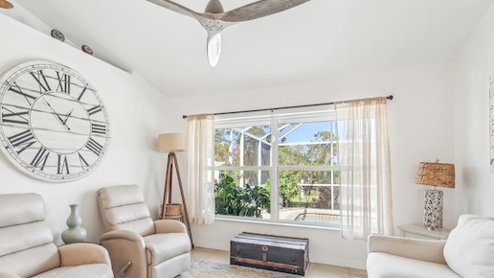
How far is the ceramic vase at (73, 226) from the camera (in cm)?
256.4
